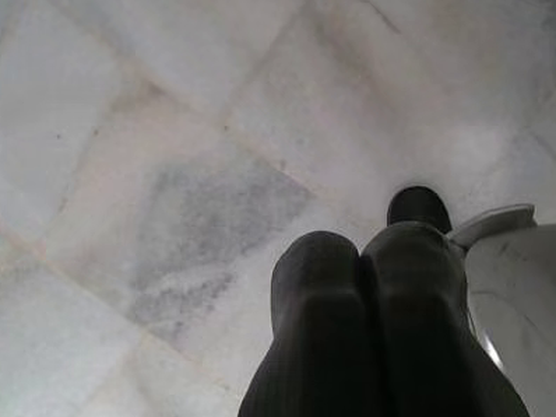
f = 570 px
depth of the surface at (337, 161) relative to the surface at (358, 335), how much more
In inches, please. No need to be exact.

22 inches

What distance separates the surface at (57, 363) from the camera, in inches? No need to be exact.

27 inches

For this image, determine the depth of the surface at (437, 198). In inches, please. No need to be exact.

24 inches

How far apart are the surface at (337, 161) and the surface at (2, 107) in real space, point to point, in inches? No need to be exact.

15 inches

